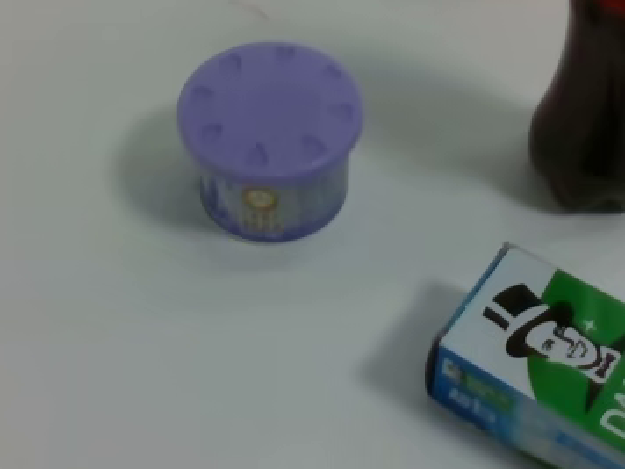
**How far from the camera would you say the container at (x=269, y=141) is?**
~16.8 inches

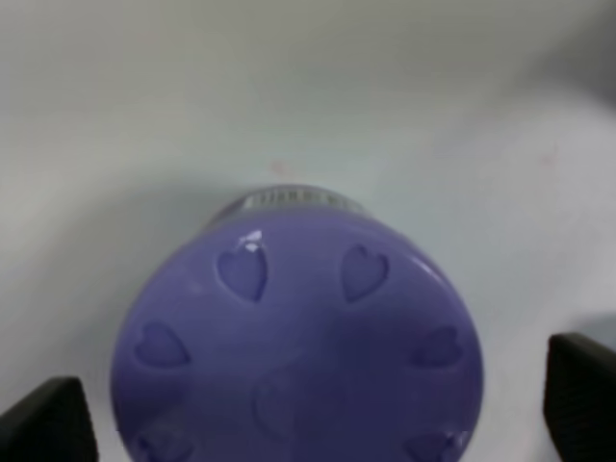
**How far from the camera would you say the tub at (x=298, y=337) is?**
~4.4 inches

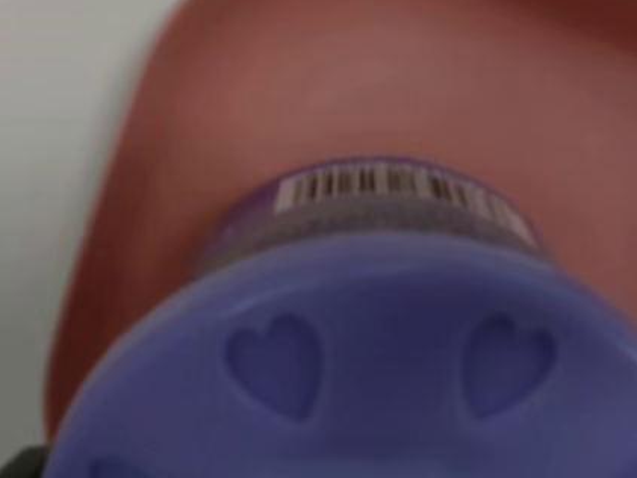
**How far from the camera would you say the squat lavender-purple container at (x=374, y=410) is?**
~3.3 inches

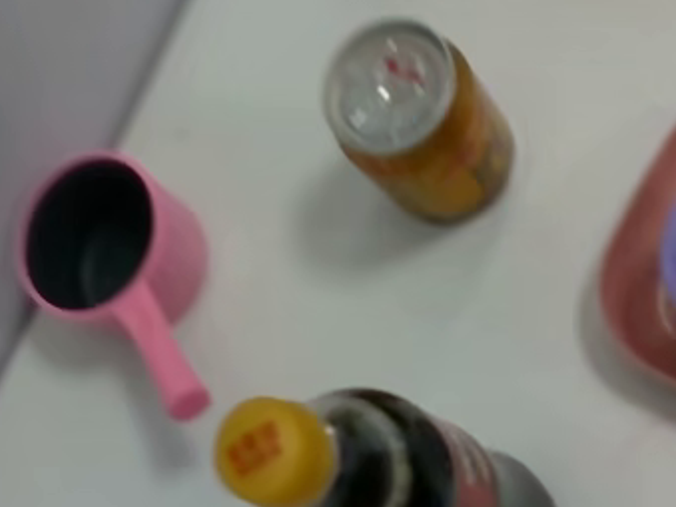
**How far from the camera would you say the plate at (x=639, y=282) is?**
~20.9 inches

